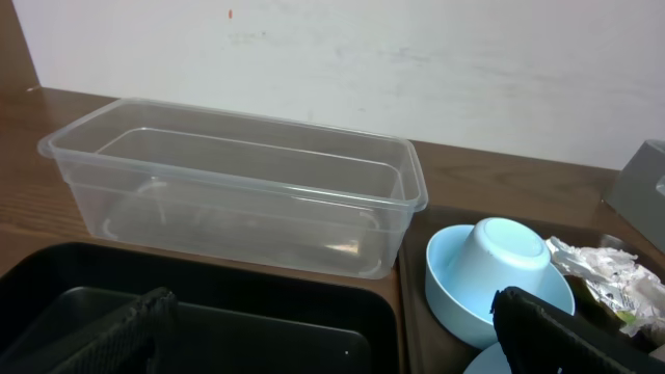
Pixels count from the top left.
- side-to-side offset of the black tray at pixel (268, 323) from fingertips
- Just about 5.3 centimeters left.
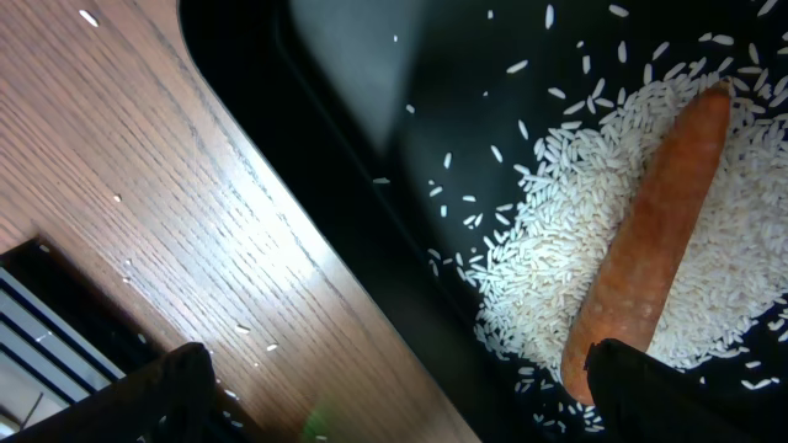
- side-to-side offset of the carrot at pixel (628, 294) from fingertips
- Just about 8.6 centimeters right.
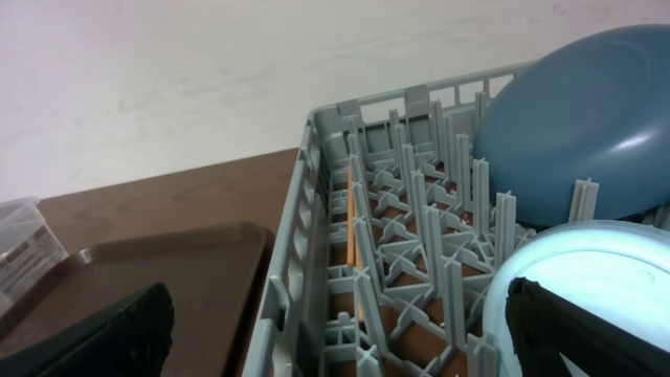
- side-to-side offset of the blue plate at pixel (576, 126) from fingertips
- Just about 18.1 centimeters right.
